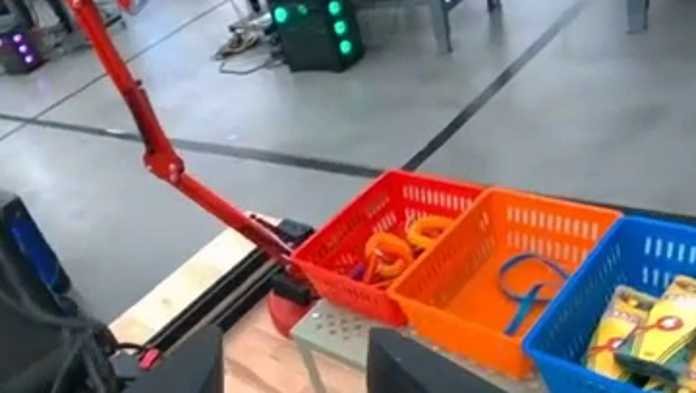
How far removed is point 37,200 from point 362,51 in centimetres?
225.7

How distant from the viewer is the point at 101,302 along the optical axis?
248.9cm

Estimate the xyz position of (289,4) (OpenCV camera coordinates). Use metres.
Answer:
(-0.381, -1.169, 3.939)

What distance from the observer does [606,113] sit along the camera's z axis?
276.6 centimetres

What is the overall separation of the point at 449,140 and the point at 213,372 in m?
2.873

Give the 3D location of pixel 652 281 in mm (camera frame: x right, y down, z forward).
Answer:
(223, 65, 504)

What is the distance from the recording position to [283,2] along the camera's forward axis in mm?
3959

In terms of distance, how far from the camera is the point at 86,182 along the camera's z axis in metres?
3.632

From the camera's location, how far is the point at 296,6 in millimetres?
3921

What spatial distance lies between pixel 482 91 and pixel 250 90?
1.623 meters

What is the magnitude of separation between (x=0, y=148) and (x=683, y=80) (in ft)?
14.644

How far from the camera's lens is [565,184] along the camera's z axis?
94.81 inches

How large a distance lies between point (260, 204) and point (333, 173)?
366 millimetres

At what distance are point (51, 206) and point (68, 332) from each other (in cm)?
341.2

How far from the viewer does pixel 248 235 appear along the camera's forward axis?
784 mm

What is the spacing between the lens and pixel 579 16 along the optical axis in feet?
12.027

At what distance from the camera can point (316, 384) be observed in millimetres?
600

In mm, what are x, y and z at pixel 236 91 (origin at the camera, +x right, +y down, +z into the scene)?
(-765, -703, 4243)

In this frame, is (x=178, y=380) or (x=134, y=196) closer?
(x=178, y=380)

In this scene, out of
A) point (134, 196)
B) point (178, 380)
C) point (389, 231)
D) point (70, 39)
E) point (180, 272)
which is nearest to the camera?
point (178, 380)

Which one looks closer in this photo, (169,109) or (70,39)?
(169,109)

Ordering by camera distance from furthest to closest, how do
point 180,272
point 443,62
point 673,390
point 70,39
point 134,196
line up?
1. point 70,39
2. point 443,62
3. point 134,196
4. point 180,272
5. point 673,390

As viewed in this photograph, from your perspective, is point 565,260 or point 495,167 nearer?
point 565,260
